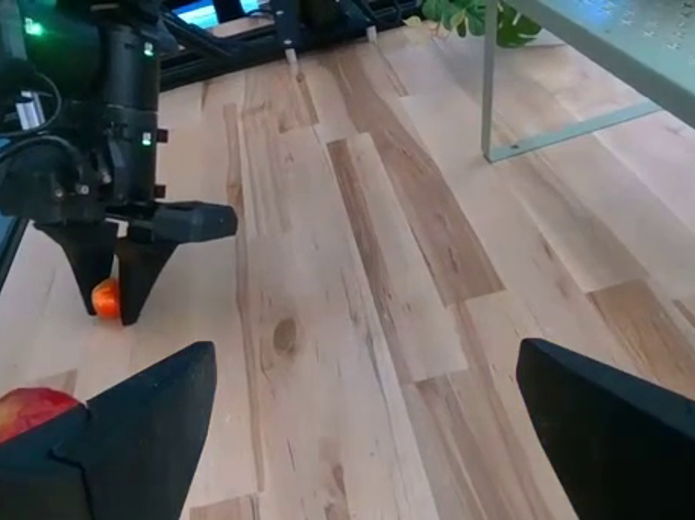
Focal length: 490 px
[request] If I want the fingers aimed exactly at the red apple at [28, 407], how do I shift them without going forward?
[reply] left by 0.182 meters, down by 0.111 meters
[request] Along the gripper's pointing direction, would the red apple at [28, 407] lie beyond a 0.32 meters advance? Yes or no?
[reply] no
